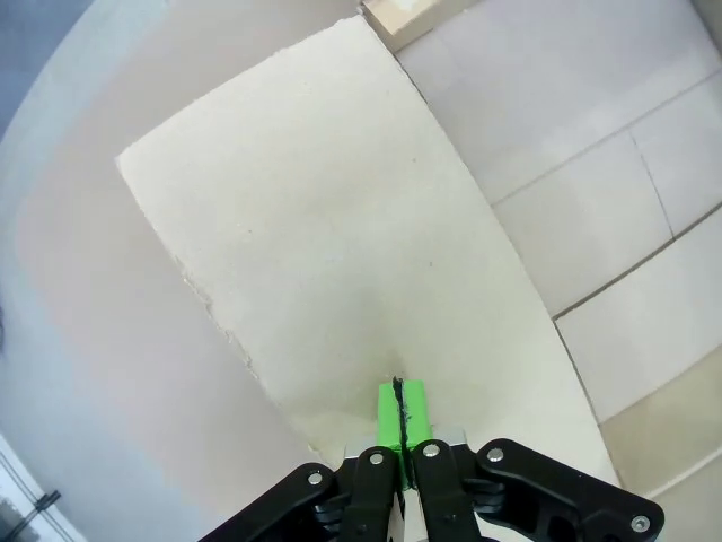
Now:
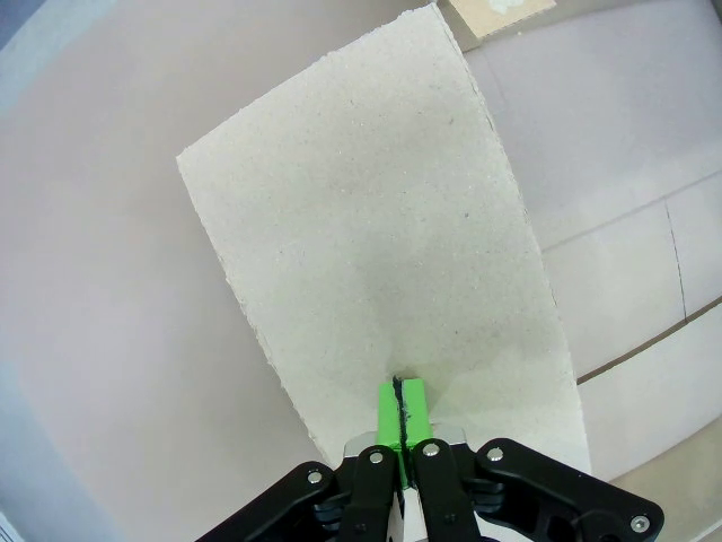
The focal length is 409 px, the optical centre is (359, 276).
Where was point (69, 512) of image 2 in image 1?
[145, 495]
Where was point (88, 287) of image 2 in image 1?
[147, 280]
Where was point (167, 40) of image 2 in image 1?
[181, 69]
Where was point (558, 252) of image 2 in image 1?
[532, 189]
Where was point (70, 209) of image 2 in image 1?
[123, 218]
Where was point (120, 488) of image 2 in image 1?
[190, 460]
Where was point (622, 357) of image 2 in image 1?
[615, 279]
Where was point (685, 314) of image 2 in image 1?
[672, 232]
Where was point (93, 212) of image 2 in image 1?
[143, 217]
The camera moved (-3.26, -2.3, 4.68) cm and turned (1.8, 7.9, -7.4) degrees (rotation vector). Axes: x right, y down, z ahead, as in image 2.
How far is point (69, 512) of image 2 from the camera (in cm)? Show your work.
Match in image 1: (145, 495)
Lens distortion: too large to triangulate
Depth ≈ 37.3 cm
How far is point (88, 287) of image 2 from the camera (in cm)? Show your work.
Match in image 1: (147, 280)
Lens distortion: too large to triangulate
Depth ≈ 26.9 cm
